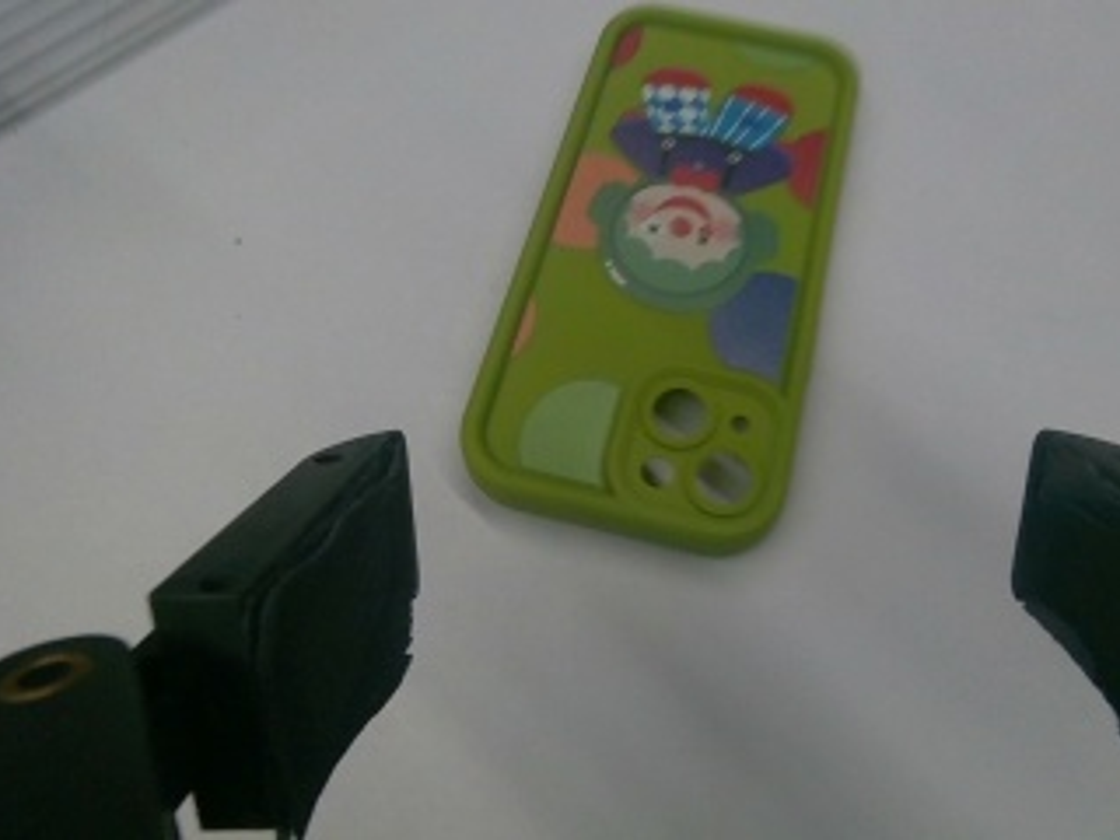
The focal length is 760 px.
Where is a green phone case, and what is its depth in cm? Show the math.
Position in the image: (635, 411)
Edge pixels: (528, 240), (817, 309)
Span in the image = sqrt((817 - 528)^2 + (309 - 240)^2) = 297 px
Actual span: about 7.3 cm
Distance = focal length * actual span / span in the image = 760 * 7.3 / 297 = 18.7 cm
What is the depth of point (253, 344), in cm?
18.9
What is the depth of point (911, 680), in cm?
16.3
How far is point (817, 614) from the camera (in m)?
0.168
